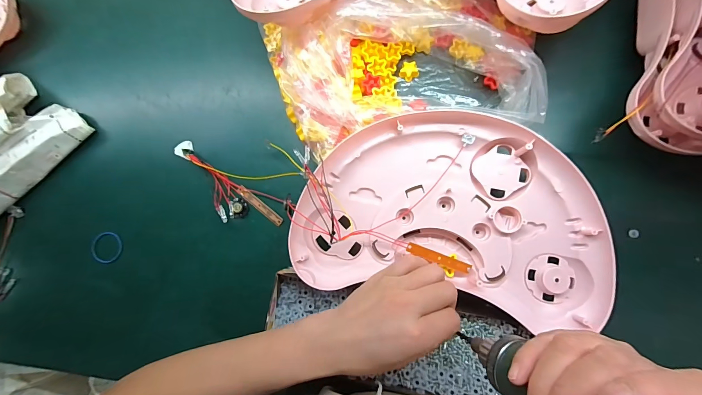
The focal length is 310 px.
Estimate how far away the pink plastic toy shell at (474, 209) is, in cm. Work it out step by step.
Opposite edges: (291, 225), (616, 293)
Real size ~ 38.9 cm
Apparent size = sqrt((616 - 291)**2 + (293 - 225)**2) = 332 px
Depth = focal length * real size / apparent size = 310 * 38.9 / 332 = 36.3 cm
